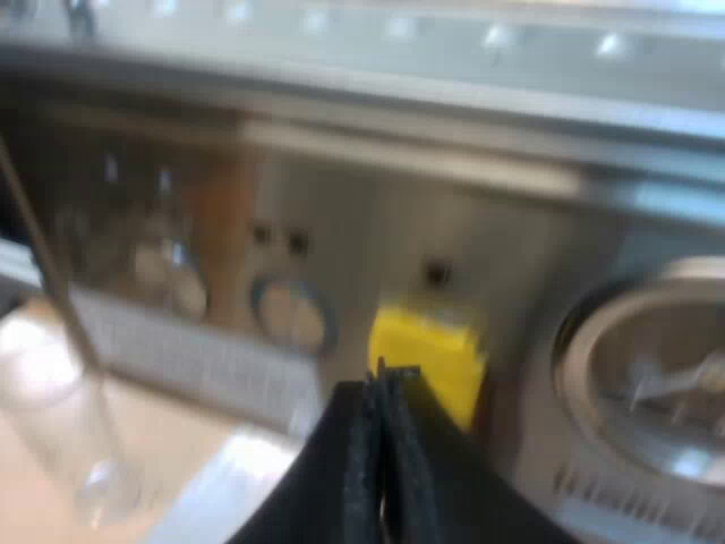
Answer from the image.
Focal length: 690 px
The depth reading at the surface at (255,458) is 38.3 cm.
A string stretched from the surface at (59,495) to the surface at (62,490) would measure 0.4 cm.
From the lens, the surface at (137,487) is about 42.8 cm away.
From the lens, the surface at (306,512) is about 8.2 cm away.
